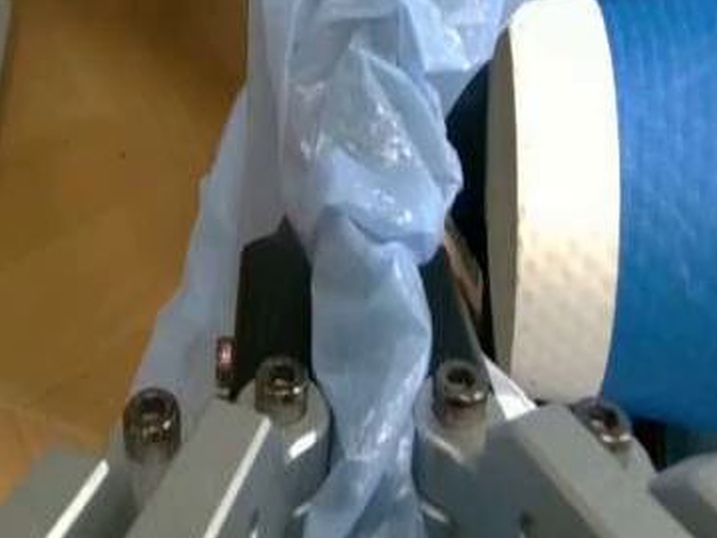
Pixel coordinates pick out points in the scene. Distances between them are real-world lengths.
**Quick check: how far is the spot at pixel (224, 94) from the spot at pixel (154, 120)?**
The spot at pixel (224, 94) and the spot at pixel (154, 120) sit about 5.7 inches from each other.

**Along the viewing direction, how far away is the spot at pixel (218, 32)?**
The z-distance from the camera to the spot at pixel (218, 32) is 47.8 inches.

**Depth of the spot at pixel (70, 240) from the viewer?**
The spot at pixel (70, 240) is at a depth of 36.3 inches.

**am i right that the spot at pixel (224, 94) is further from camera than the spot at pixel (114, 355)**
Yep

**What distance is there between the spot at pixel (214, 14) and the spot at pixel (70, 240)?**
The direct distance between the spot at pixel (214, 14) and the spot at pixel (70, 240) works out to 18.9 inches.

**I want to know how far the spot at pixel (214, 14) is from the camera.**
As far as I can tell, the spot at pixel (214, 14) is 48.3 inches from the camera.

**I'm checking: the spot at pixel (104, 92) further than 31 inches from the camera?**
Yep

**Work out how far the spot at pixel (154, 120) is from the camera's viewpoint.**
The range from the camera to the spot at pixel (154, 120) is 42.1 inches.

